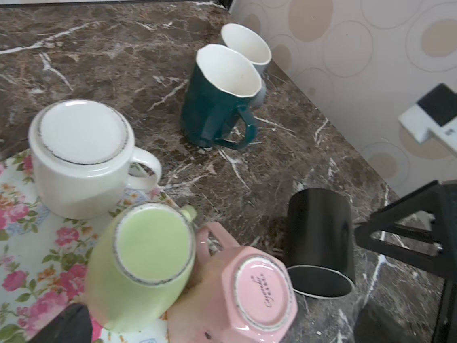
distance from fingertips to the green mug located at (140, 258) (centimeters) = 10.0
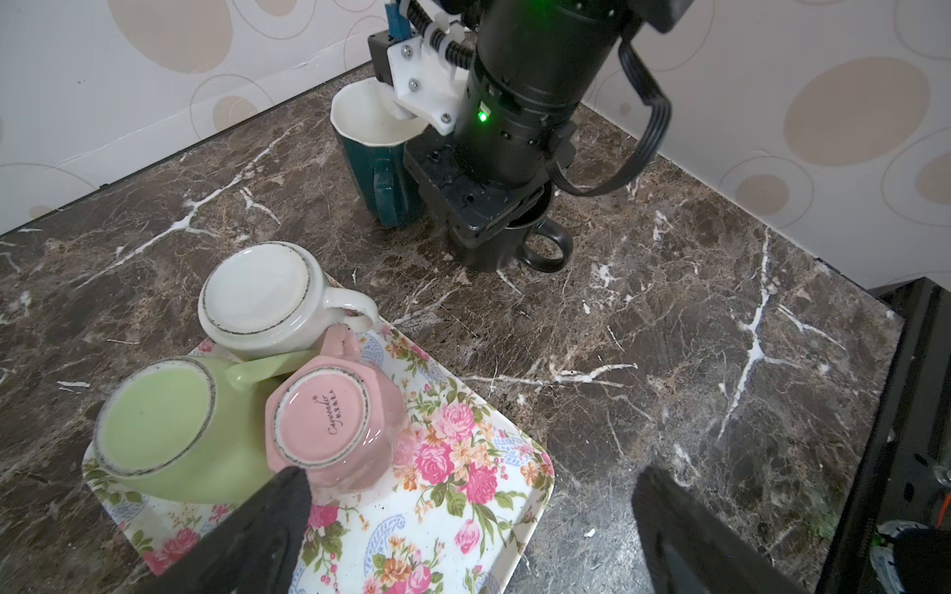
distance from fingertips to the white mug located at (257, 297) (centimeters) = 20.4
